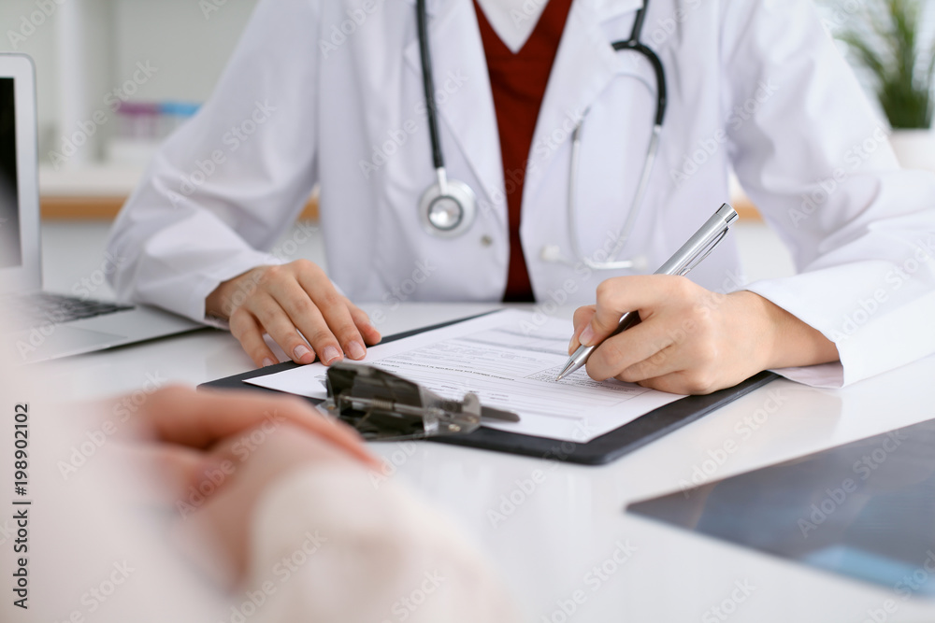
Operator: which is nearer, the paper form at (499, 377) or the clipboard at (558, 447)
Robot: The closer one is the clipboard.
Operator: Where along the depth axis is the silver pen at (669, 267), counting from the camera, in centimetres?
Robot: Roughly 64 cm.
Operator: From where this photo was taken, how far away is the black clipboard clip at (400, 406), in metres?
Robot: That's 0.55 m.
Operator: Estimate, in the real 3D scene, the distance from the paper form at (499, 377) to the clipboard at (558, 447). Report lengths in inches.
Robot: About 4 in.
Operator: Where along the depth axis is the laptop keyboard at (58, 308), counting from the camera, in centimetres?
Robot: It's roughly 83 cm from the lens.
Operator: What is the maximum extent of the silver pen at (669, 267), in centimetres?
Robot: My estimate is 14 cm.
